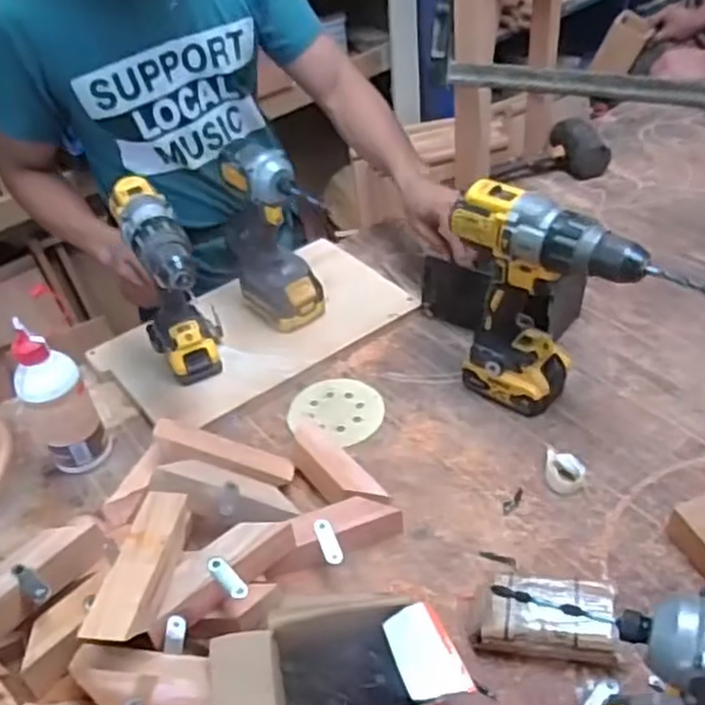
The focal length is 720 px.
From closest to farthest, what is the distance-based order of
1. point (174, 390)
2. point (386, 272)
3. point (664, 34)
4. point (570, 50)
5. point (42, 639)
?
point (42, 639)
point (174, 390)
point (386, 272)
point (664, 34)
point (570, 50)

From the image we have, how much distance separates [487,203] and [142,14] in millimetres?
584

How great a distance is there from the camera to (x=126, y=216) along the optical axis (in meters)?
0.835

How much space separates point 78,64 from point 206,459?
0.596 meters

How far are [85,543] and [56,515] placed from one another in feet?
0.667

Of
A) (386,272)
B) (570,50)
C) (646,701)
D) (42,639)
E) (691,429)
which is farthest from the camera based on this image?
(570,50)

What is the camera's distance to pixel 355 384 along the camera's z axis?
956mm

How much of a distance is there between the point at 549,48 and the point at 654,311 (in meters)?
0.482

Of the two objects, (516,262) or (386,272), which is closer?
(516,262)

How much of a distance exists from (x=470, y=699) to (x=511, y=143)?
0.992 metres

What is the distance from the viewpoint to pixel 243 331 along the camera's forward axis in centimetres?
104.1

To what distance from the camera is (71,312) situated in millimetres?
2008

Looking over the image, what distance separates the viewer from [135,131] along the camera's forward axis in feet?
3.496

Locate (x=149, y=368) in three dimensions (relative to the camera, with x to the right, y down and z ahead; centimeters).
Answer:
(-27.6, 2.3, 97.2)

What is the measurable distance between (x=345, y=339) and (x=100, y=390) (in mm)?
349

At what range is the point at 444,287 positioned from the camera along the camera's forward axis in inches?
39.60

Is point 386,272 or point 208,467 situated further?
point 386,272

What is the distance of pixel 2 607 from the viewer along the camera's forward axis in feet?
2.005

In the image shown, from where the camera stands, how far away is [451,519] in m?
0.772

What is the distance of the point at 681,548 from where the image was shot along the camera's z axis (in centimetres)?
71.2

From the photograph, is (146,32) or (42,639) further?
(146,32)

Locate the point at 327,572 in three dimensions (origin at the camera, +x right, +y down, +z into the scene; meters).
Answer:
(-0.026, 0.226, 0.721)

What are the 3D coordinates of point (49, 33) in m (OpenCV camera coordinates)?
(-0.406, -0.423, 0.991)
